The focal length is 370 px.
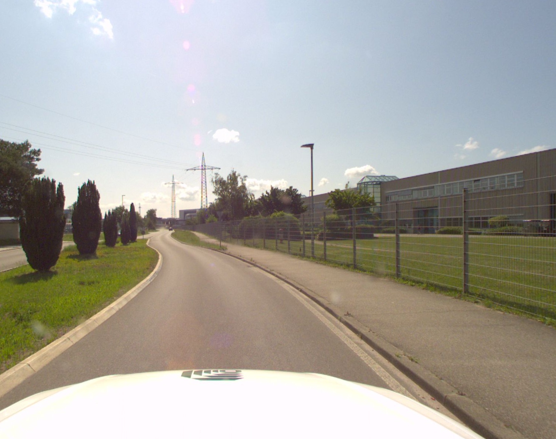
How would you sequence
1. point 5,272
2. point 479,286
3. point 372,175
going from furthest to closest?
1. point 372,175
2. point 5,272
3. point 479,286

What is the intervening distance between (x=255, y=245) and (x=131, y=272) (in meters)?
15.4

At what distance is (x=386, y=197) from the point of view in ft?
260

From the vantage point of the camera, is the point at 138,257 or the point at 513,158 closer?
the point at 138,257

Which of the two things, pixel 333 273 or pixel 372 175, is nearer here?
pixel 333 273

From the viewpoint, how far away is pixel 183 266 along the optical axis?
15.5 meters

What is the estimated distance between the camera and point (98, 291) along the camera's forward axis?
8.08 m

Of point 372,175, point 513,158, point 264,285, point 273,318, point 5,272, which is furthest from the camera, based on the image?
point 372,175

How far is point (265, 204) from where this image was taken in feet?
218

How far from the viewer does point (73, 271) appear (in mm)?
11538

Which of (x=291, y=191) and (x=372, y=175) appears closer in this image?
(x=291, y=191)

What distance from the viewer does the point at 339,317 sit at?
6.57 meters

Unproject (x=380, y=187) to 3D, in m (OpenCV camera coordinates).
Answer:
(21.04, -6.64, 85.98)

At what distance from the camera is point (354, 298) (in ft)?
26.0

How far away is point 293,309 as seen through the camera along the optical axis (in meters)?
7.28

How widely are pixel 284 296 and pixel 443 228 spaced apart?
11.9 ft

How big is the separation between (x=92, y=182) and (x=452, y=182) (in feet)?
193

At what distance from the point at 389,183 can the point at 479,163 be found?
19661 mm

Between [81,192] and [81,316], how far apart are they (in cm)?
1424

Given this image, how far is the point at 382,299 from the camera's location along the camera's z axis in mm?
7788

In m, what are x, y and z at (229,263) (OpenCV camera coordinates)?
(-2.40, 2.03, 17.18)

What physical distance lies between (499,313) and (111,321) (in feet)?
20.8

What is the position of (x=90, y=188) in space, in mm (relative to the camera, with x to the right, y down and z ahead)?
(-9820, -1617, 17757)
